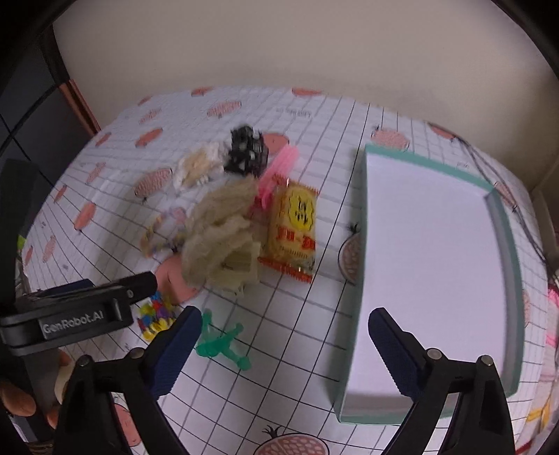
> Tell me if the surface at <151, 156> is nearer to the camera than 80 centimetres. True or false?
true
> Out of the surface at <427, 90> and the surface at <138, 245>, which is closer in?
surface at <138, 245>
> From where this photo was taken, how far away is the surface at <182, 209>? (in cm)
25.1
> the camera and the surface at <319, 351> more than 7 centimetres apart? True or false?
true
